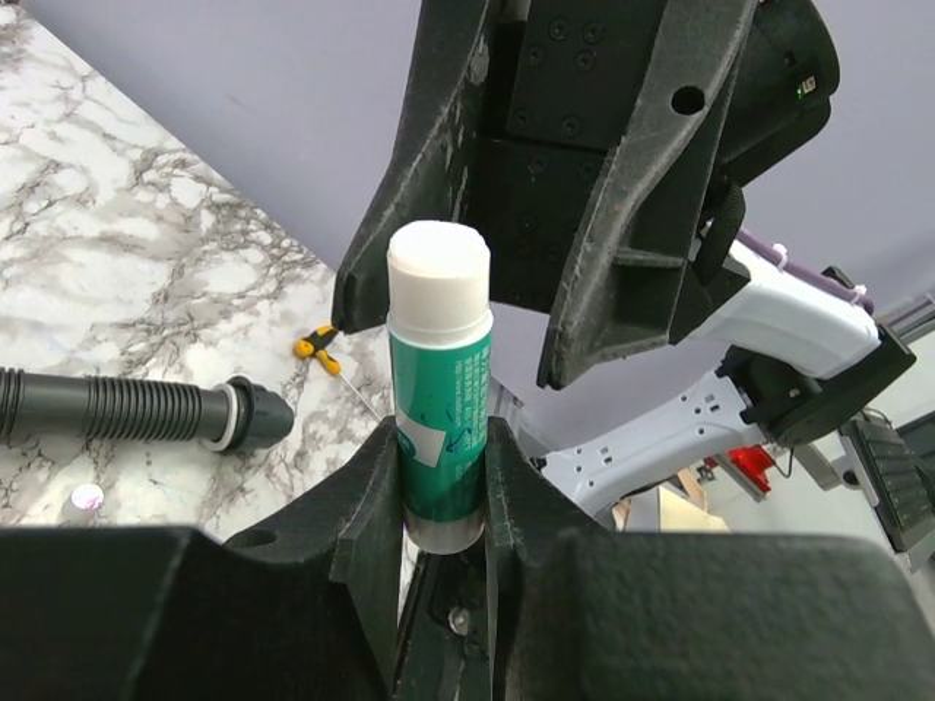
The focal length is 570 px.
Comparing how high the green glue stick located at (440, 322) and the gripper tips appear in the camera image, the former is higher.
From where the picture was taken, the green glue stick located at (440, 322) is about 9.7 cm away.
